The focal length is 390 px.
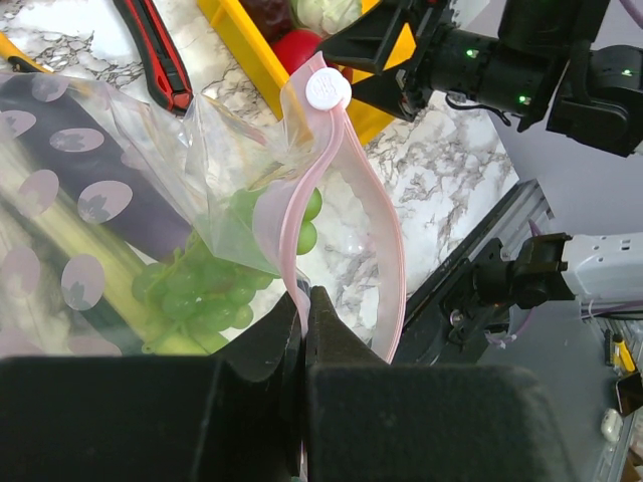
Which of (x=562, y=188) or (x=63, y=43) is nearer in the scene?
(x=63, y=43)

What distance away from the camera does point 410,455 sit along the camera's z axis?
2.9 centimetres

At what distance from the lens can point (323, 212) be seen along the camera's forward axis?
476 millimetres

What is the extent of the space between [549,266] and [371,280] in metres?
0.225

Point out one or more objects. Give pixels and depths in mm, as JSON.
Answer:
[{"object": "pink zipper", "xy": [291, 218], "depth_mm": 112}]

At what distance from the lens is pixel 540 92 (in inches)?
12.73

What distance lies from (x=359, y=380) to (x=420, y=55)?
14.93 inches

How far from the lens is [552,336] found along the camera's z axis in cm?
72.9

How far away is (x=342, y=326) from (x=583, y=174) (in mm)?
805

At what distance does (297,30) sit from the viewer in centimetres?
42.2

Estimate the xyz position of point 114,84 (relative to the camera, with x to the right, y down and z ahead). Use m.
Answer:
(-0.194, -0.149, 0.360)

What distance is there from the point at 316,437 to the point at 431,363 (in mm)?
546

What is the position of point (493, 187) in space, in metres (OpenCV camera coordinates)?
(0.307, -0.106, 0.709)

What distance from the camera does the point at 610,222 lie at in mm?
740

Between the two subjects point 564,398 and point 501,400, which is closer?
point 501,400

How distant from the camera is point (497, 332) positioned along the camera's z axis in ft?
2.049

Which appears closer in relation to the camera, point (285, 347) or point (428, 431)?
point (428, 431)

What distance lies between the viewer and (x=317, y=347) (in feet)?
0.278
